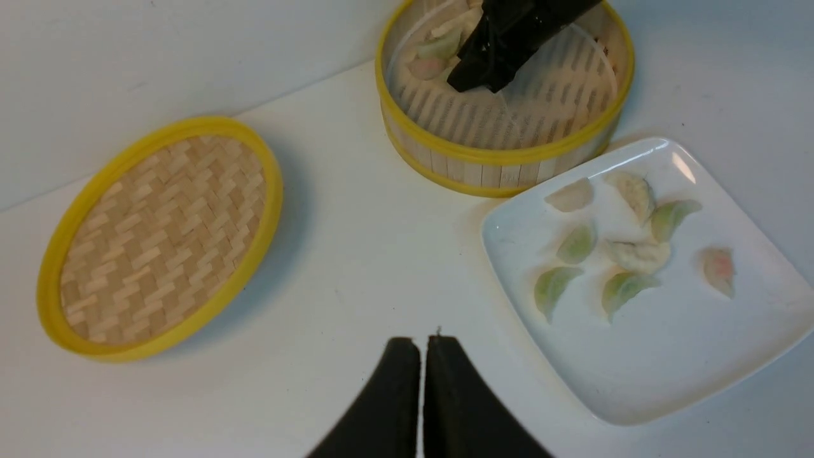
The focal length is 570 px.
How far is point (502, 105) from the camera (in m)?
0.590
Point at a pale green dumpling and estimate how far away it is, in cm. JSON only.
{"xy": [552, 282], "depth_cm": 51.0}
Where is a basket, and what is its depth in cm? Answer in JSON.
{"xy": [484, 150], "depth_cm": 52.4}
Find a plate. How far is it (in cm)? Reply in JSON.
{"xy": [688, 341], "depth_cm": 48.4}
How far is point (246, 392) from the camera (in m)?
0.504
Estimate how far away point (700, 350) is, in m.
0.480
